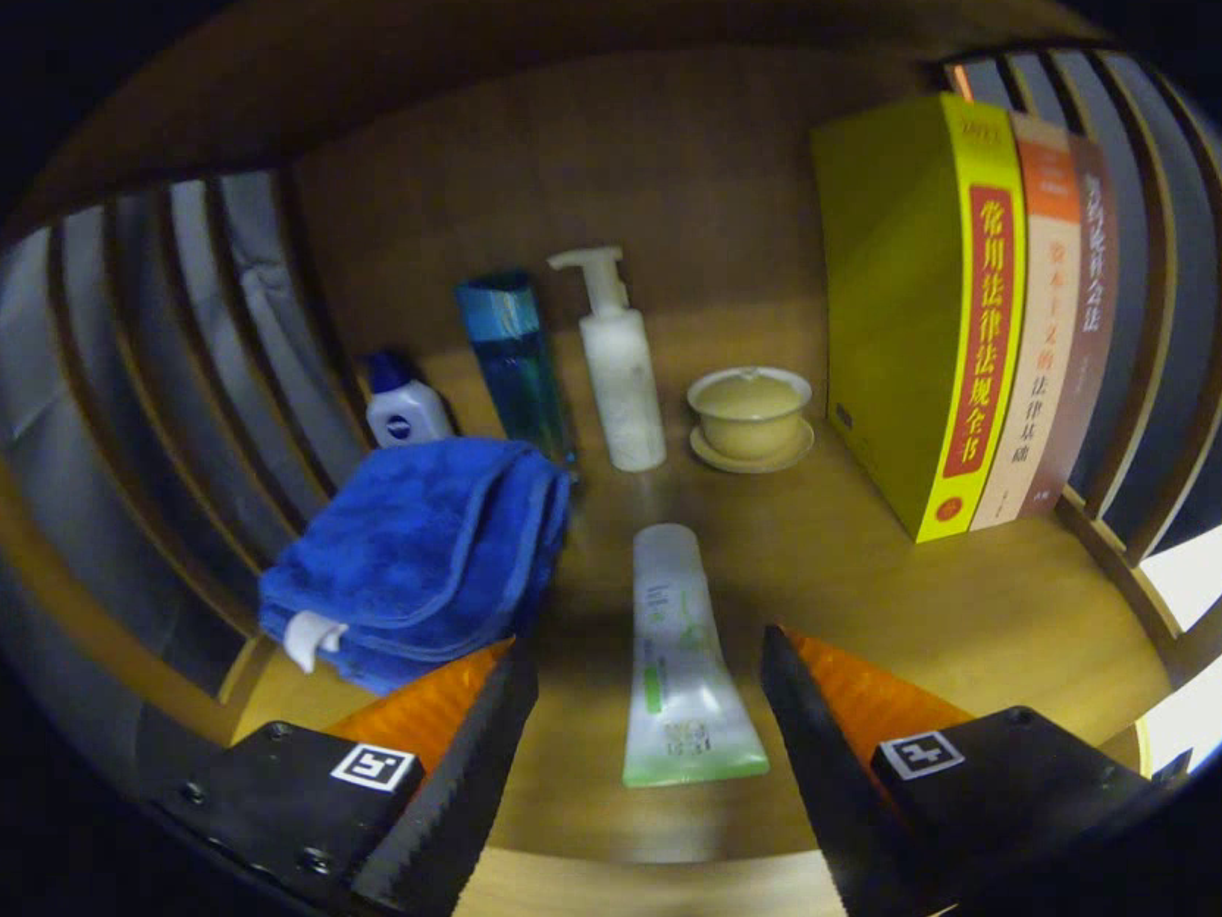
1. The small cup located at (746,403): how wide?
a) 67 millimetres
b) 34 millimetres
a) 67 millimetres
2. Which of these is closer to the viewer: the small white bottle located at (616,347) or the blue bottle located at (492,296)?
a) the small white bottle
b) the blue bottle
b) the blue bottle
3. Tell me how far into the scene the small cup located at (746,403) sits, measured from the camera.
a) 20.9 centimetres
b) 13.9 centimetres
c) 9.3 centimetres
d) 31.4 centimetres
d) 31.4 centimetres
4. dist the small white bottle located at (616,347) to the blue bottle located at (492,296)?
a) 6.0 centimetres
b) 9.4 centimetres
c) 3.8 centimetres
b) 9.4 centimetres
